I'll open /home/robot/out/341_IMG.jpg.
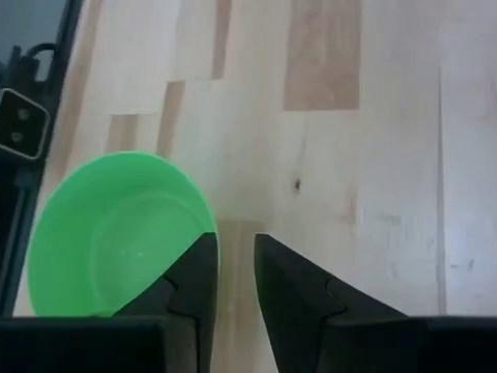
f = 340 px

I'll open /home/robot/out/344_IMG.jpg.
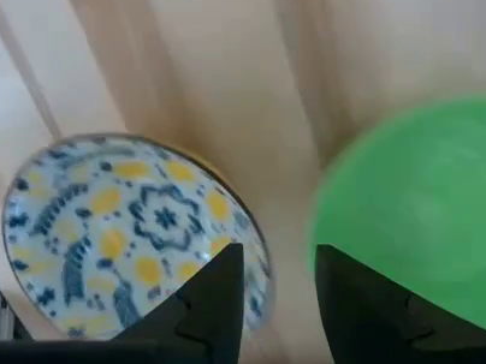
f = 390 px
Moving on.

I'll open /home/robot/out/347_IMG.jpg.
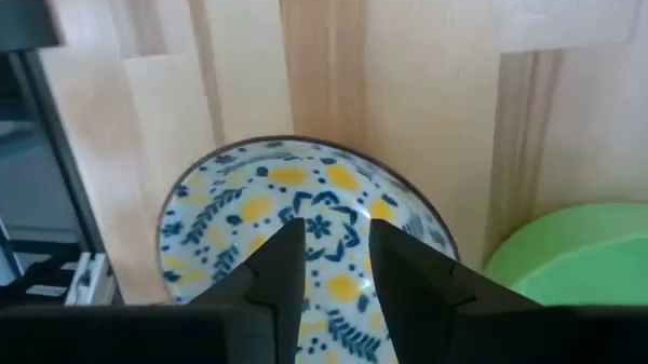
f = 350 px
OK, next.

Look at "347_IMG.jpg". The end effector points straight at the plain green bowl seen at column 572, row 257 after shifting 81 mm right and 13 mm down.
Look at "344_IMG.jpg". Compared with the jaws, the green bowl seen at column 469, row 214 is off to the right.
